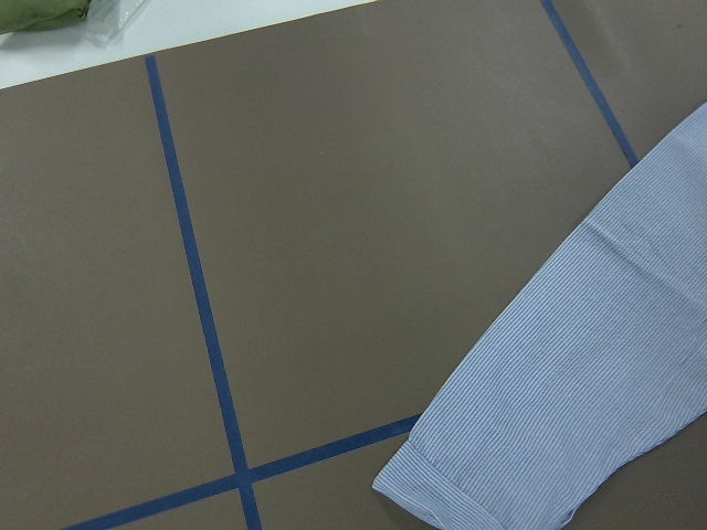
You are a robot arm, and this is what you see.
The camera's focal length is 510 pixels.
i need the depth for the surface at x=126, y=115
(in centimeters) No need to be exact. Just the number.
47
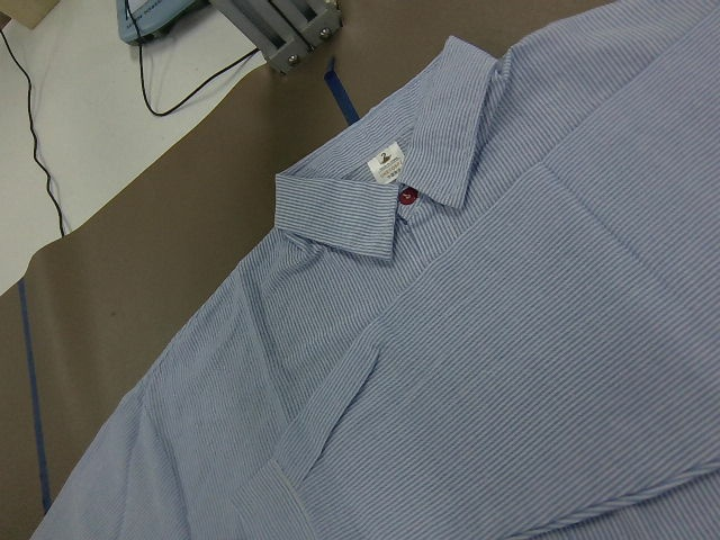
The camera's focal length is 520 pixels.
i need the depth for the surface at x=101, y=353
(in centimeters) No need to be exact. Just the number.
46
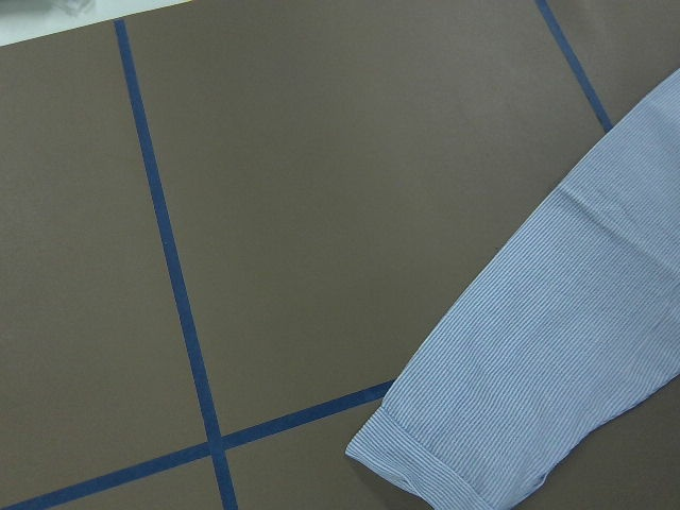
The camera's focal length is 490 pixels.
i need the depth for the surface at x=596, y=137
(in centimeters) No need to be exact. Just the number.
45
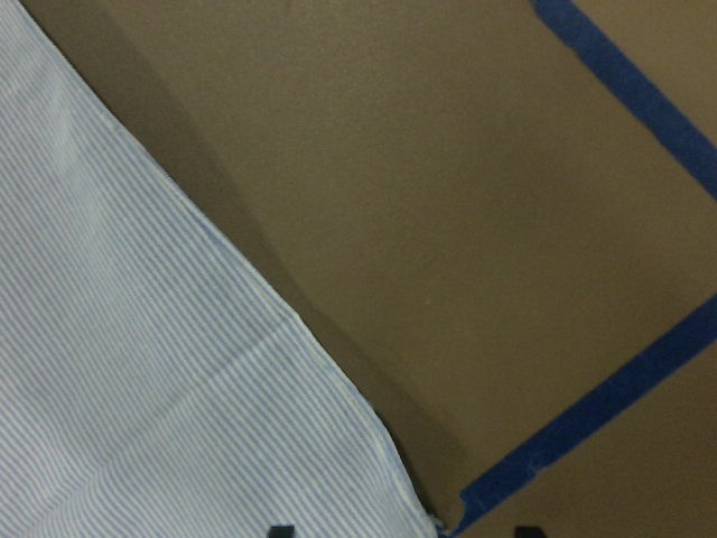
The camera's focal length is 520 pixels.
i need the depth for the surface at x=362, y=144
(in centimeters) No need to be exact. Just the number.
17
